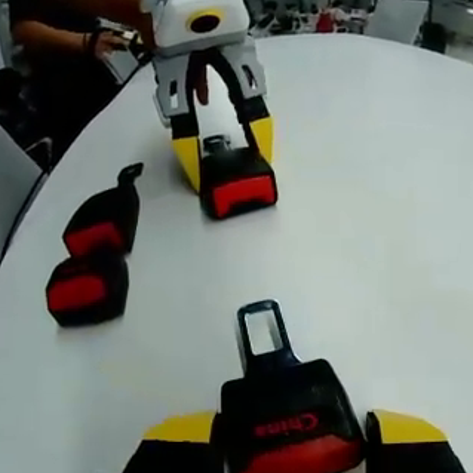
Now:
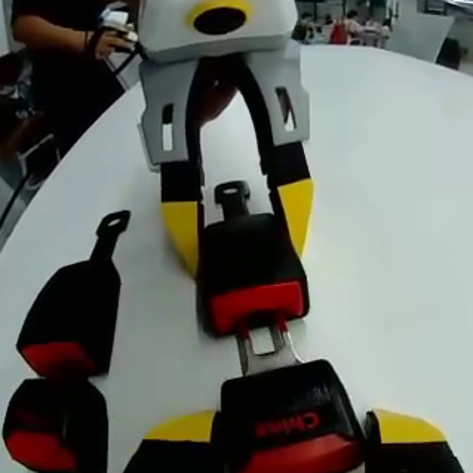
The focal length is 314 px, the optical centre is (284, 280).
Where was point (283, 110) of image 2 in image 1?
[248, 78]
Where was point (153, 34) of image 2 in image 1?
[164, 35]
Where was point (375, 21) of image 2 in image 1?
[360, 8]
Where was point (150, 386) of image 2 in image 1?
[162, 256]
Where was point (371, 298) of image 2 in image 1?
[321, 197]
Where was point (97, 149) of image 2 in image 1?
[106, 129]
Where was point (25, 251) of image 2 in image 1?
[54, 201]
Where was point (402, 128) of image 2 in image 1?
[365, 97]
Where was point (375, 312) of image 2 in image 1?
[324, 204]
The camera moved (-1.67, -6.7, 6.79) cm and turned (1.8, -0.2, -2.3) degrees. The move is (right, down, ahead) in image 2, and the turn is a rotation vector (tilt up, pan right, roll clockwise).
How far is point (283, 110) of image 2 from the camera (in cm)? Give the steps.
In image 1: (248, 78)
Lens distortion: too large to triangulate
Depth ~ 16.1 cm
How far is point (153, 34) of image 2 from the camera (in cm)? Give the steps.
In image 1: (164, 35)
Lens distortion: too large to triangulate
Depth ~ 10.1 cm
